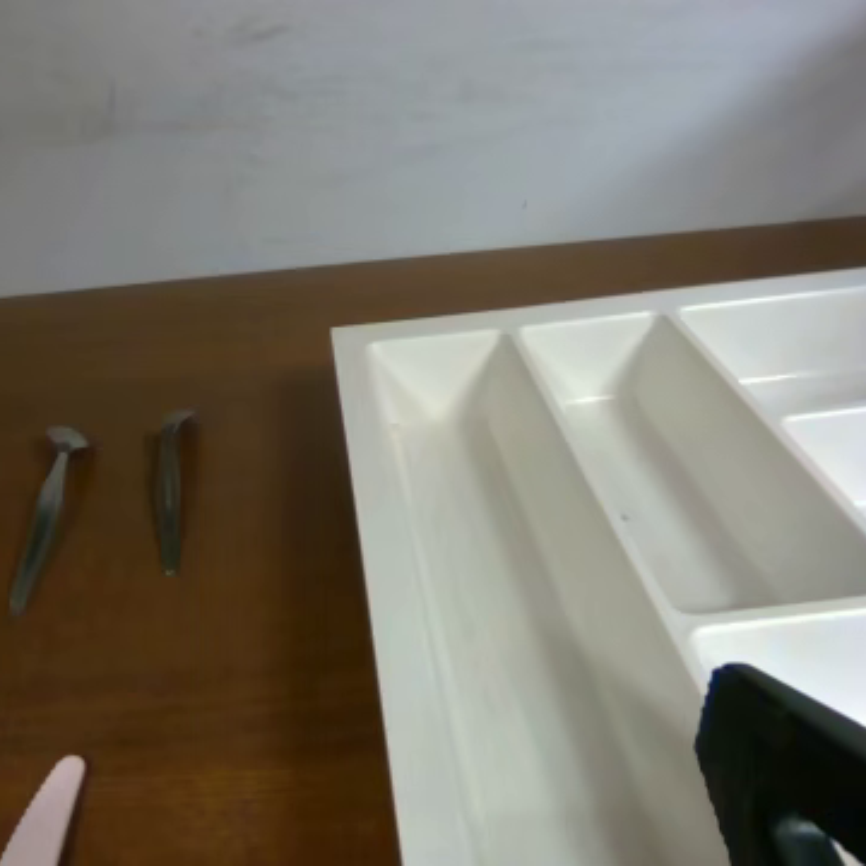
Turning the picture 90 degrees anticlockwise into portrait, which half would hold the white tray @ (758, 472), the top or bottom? top
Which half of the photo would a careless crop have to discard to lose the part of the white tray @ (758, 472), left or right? right
